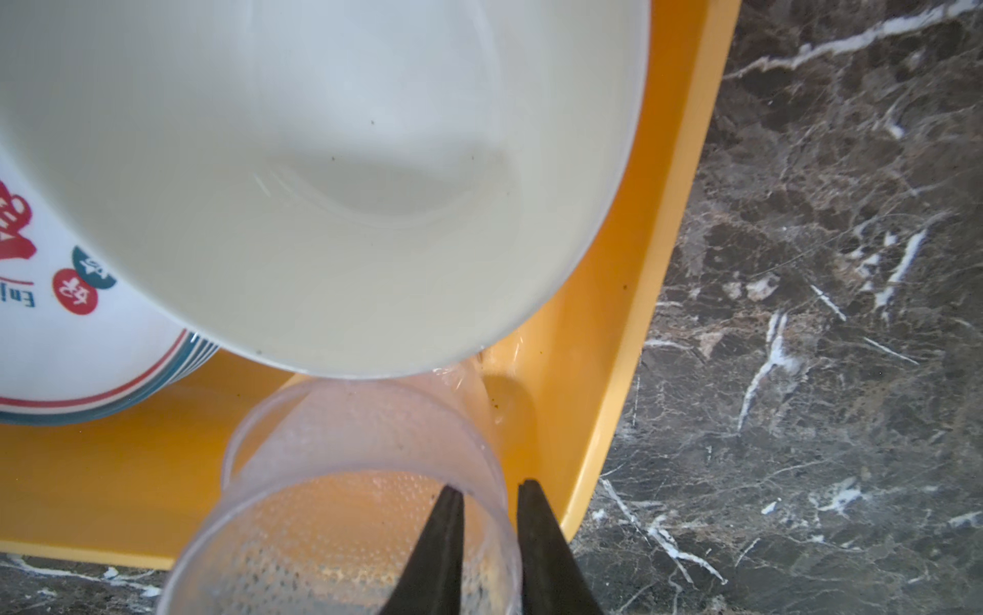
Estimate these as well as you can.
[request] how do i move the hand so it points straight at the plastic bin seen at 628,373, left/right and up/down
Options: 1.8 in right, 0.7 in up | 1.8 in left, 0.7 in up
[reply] 1.8 in right, 0.7 in up
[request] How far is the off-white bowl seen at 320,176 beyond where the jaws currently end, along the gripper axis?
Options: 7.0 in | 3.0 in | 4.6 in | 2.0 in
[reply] 2.0 in
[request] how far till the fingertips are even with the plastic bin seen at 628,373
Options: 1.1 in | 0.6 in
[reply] 1.1 in
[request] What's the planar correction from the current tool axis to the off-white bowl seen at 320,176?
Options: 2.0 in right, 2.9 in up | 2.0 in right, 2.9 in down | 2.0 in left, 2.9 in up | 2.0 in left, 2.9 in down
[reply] 2.0 in left, 2.9 in up
